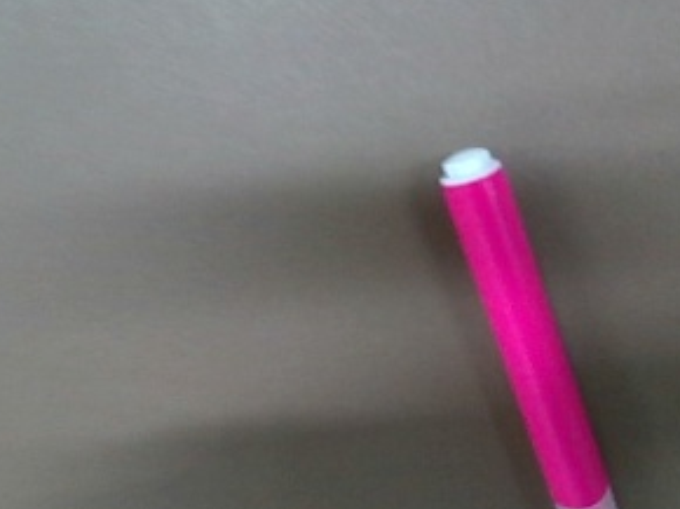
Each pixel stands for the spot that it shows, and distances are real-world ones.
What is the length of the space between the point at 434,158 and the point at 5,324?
0.117m

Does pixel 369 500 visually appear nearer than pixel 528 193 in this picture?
No

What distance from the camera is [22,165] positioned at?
0.226 metres

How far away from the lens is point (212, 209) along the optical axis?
229mm

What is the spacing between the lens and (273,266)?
23.3 centimetres

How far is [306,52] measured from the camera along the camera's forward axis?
0.718 ft

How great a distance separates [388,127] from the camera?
22.4 centimetres

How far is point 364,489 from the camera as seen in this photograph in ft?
0.815

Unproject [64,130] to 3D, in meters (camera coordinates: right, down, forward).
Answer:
(-0.067, -0.031, 0.224)

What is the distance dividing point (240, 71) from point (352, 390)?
3.43 inches

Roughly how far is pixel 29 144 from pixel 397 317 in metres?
0.101

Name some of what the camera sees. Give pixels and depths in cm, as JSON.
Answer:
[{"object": "pink marker", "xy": [524, 348], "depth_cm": 22.8}]

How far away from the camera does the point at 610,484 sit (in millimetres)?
247

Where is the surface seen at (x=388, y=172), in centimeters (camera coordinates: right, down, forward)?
(1.2, -2.1, 22.6)

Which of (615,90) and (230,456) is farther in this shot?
(230,456)

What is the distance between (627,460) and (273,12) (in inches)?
5.93

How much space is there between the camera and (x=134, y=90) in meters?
0.221
